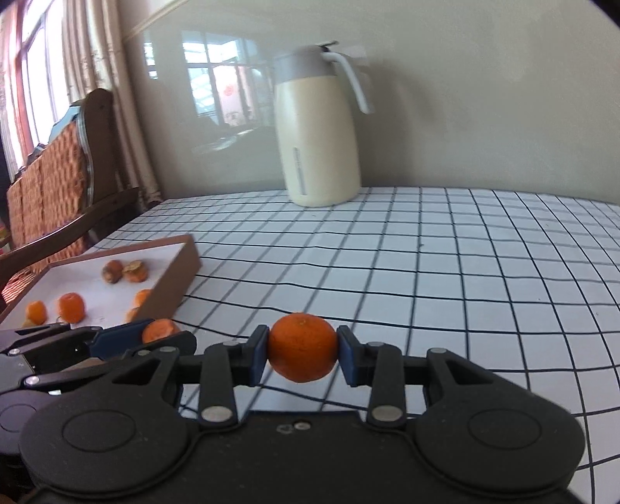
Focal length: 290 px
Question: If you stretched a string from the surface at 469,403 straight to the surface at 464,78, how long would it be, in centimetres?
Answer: 54.6 cm

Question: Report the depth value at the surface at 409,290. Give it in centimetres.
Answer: 25.8 cm

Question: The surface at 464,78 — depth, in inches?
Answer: 14.9 in

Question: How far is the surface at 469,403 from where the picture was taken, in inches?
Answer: 2.2 in

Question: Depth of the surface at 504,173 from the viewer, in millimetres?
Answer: 434 mm

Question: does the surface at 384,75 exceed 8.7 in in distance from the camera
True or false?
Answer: true

